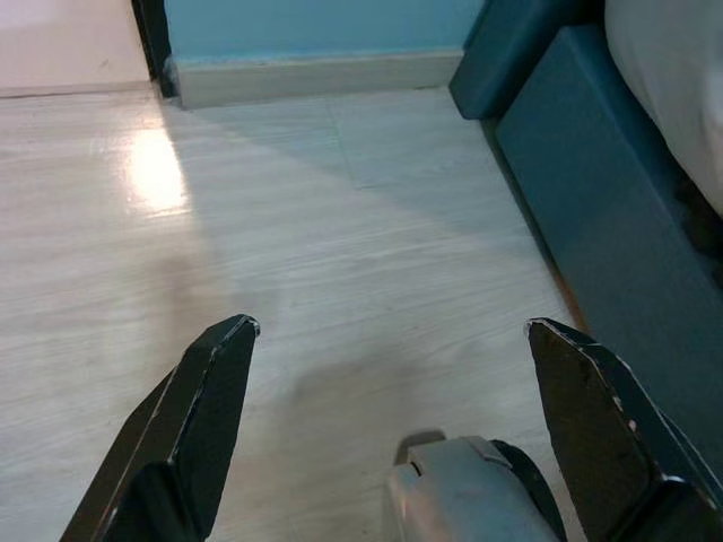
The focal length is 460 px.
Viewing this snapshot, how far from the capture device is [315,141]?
72.7cm

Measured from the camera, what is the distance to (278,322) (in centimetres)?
58.2

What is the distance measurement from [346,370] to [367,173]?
31.8 cm

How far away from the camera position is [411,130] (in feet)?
2.595

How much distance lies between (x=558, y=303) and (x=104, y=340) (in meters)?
0.619

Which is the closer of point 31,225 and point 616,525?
point 616,525

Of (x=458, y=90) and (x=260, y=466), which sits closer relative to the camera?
(x=260, y=466)

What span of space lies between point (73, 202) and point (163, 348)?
0.234 metres

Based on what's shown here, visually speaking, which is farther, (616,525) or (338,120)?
(338,120)

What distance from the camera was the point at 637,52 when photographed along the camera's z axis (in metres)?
0.502

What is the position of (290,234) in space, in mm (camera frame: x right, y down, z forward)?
(-100, -47, 640)

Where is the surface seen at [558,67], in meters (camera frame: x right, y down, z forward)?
(0.263, -0.269, 0.609)

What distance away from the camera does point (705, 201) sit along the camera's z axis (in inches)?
18.09

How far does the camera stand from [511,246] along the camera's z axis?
28.39 inches

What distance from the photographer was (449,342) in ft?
2.034

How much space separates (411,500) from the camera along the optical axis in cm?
24.6

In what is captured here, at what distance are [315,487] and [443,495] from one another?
0.315 meters

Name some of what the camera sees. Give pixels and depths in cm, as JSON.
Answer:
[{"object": "pale wood floor", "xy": [282, 227], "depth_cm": 64.2}]
